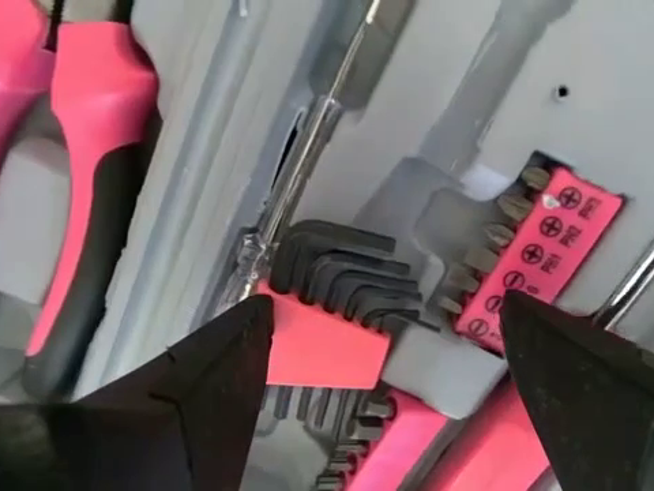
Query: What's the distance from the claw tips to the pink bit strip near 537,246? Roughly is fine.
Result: 4 centimetres
